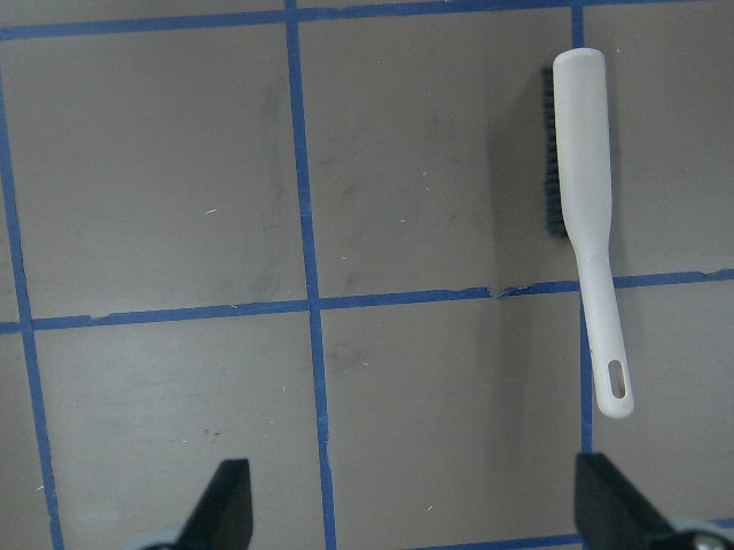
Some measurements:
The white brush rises 92mm from the work surface.
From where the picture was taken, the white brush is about 395mm away.
